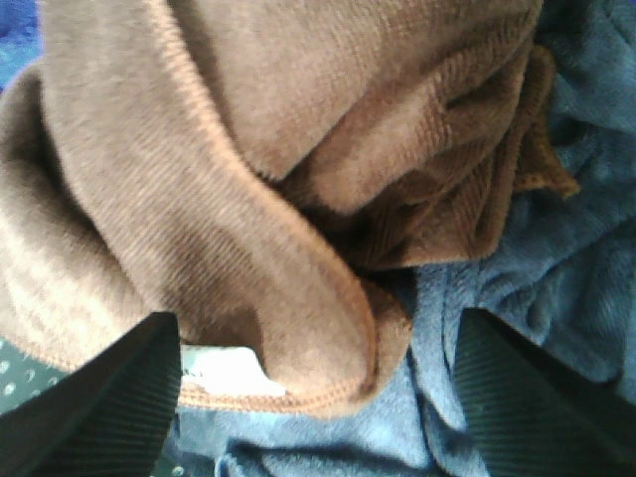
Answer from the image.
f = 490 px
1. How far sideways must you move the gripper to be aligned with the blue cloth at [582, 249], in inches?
Right 3 inches.
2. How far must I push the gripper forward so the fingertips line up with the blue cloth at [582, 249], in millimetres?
Approximately 38 millimetres.
